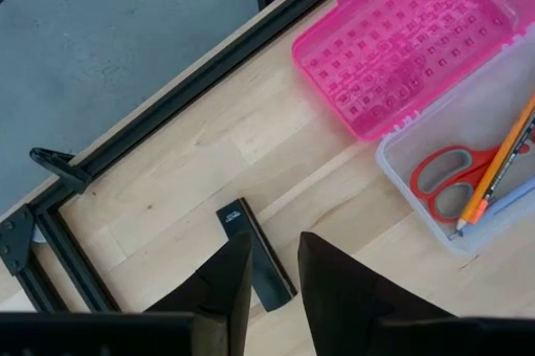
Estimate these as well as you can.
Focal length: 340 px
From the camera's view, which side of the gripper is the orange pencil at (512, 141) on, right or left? Right.
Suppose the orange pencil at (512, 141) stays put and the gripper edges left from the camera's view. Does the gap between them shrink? No.
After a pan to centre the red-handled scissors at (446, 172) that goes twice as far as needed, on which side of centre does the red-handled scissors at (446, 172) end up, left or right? Left.
